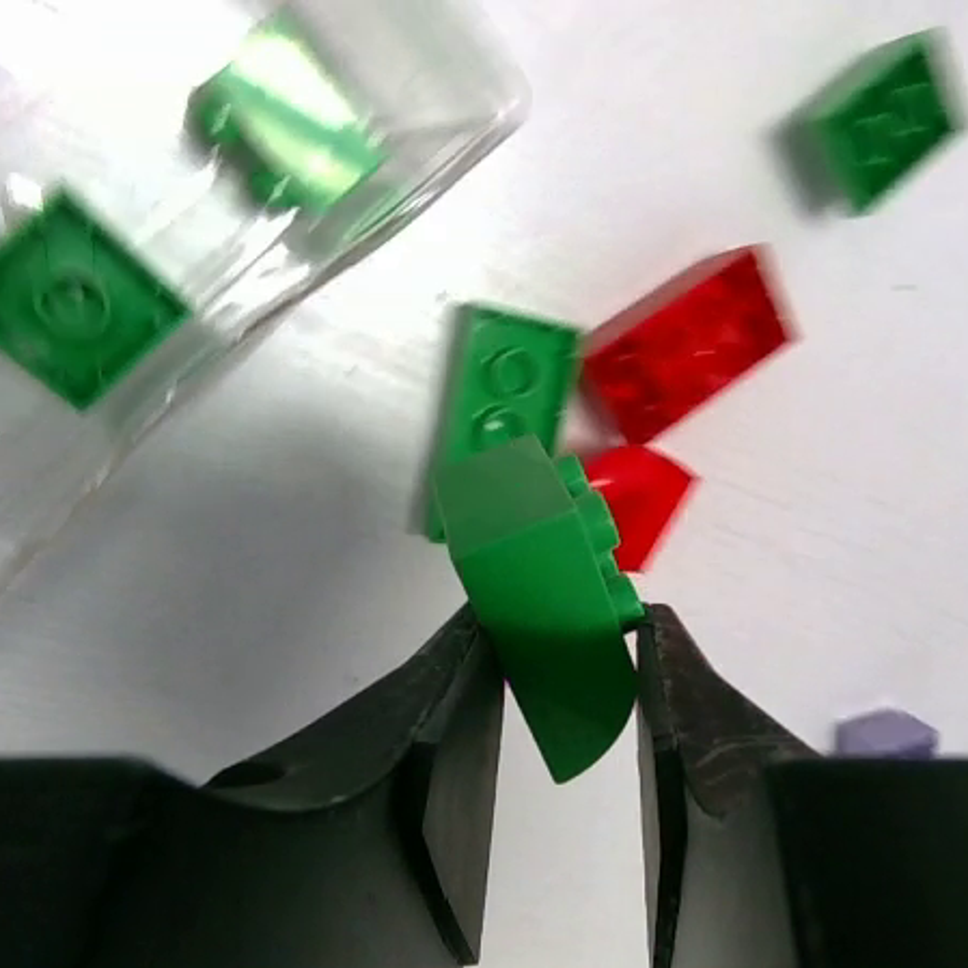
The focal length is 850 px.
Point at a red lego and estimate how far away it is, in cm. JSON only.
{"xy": [688, 339], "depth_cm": 23.7}
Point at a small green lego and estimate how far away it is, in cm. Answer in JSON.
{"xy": [516, 361], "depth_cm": 22.8}
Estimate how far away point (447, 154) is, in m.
0.162
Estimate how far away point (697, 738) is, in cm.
8.5
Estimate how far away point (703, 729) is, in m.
0.088
